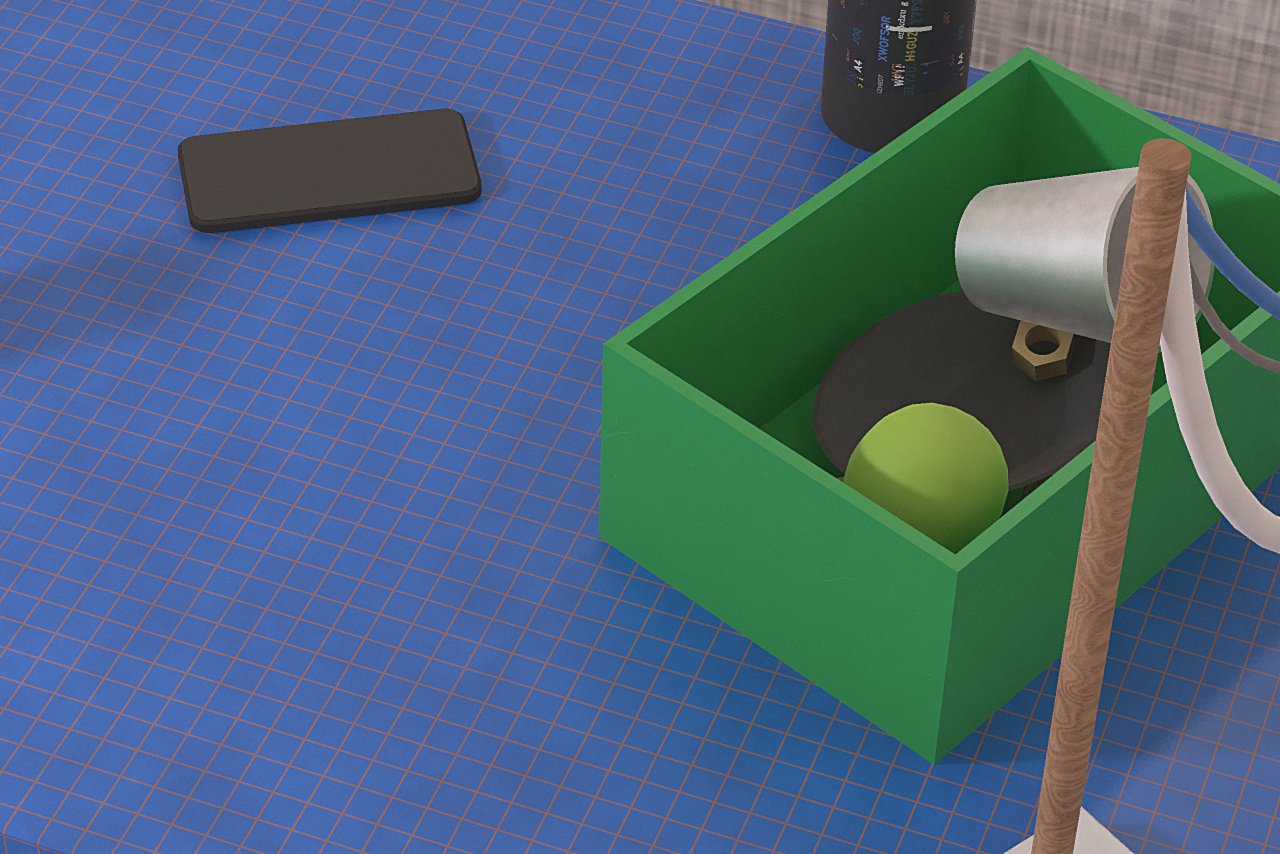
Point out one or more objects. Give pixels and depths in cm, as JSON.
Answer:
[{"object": "phone", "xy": [328, 170], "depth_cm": 178.5}, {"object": "nut", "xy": [1042, 362], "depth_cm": 160.9}]

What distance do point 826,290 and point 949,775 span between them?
0.845 feet

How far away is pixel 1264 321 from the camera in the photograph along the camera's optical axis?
154.9 centimetres

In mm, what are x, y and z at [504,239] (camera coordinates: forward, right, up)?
(1762, -68, 95)

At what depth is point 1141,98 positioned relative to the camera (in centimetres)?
222.8

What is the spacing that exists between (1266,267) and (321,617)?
0.473 meters

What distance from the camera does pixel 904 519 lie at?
1.489 metres

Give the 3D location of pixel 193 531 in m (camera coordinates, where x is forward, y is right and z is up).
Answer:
(1.606, -0.206, -0.048)

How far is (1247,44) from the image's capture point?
7.127 ft

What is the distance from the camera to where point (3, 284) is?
172.8 centimetres

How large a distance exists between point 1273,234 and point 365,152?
471 mm

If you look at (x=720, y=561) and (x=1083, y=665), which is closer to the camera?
(x=1083, y=665)

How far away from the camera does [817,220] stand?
160.3 cm

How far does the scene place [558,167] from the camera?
1.804 m

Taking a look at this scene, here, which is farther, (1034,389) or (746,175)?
(746,175)

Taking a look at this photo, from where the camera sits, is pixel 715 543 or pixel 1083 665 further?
pixel 715 543

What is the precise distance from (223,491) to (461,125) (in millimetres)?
284

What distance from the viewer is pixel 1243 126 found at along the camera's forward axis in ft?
7.264
